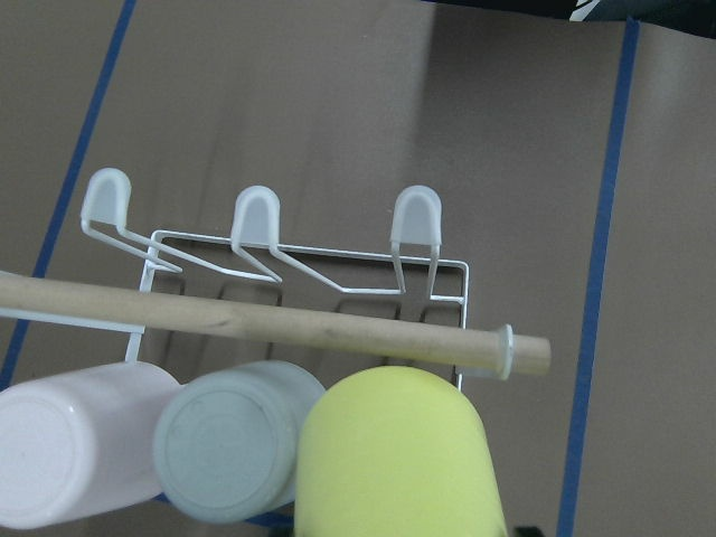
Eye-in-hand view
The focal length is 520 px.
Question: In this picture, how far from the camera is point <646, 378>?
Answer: Around 344 mm

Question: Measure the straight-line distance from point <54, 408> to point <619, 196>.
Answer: Around 365 mm

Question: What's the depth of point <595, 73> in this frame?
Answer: Around 389 mm

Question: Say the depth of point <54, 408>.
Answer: Around 208 mm

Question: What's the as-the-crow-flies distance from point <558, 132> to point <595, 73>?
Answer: Around 56 mm

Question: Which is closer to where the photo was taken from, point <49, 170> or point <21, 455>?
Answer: Point <21, 455>

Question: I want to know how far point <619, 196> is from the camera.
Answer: Around 370 mm

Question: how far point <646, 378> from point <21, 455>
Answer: Around 354 mm

